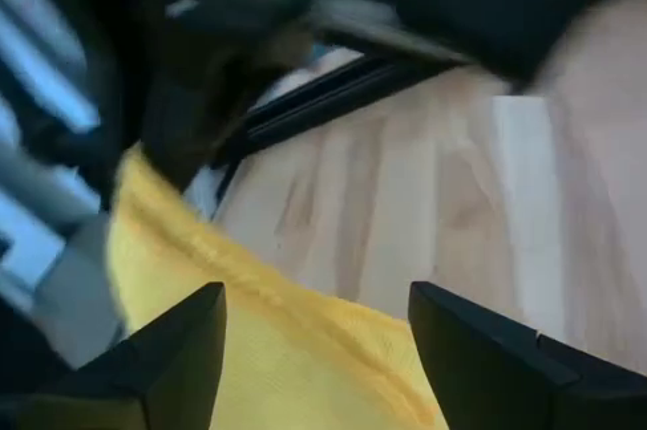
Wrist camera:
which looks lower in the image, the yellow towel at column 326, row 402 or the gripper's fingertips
the yellow towel at column 326, row 402
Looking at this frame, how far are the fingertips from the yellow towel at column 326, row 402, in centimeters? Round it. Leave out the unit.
5
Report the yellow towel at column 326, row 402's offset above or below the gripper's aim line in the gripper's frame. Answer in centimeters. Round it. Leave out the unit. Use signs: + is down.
5
